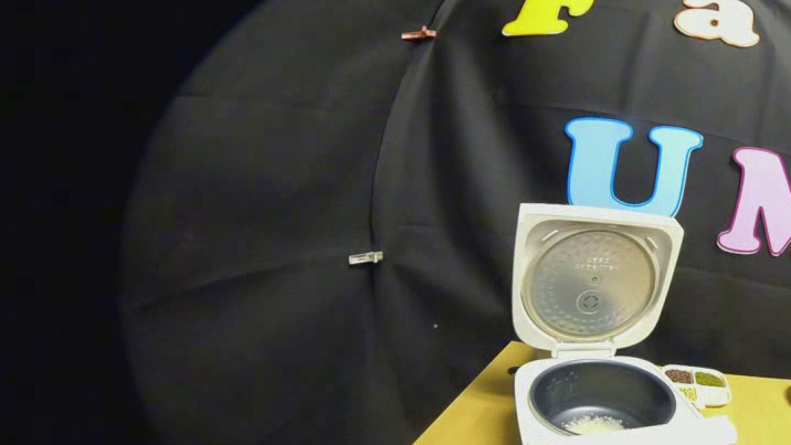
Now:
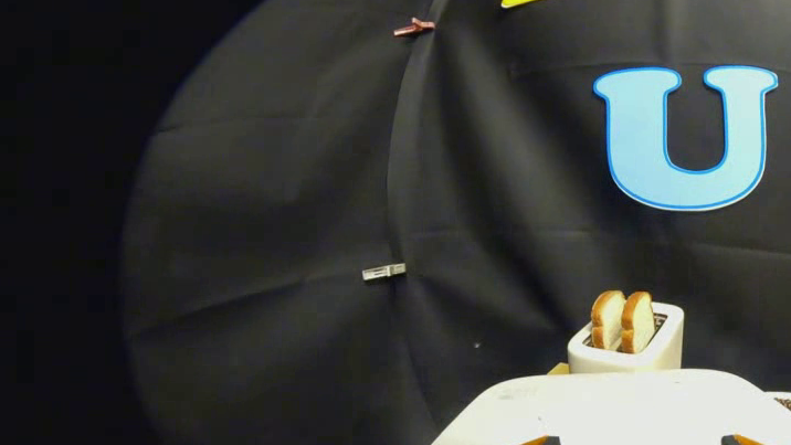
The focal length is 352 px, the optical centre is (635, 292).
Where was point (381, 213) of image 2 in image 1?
[367, 204]
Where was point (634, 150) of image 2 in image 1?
[588, 183]
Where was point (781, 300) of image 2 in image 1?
[679, 300]
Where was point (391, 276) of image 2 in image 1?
[371, 262]
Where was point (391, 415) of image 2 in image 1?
[358, 387]
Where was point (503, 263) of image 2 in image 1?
[468, 258]
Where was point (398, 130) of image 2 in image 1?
[389, 131]
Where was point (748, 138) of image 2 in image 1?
[672, 184]
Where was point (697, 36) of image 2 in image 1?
[652, 96]
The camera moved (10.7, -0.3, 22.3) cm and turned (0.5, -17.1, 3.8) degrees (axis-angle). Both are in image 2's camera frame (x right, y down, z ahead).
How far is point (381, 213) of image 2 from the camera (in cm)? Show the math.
Match in image 1: (367, 204)
Lens distortion: too large to triangulate
Depth ≈ 62.9 cm
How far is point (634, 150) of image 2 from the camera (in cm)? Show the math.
Match in image 1: (588, 183)
Lens distortion: too large to triangulate
Depth ≈ 57.1 cm
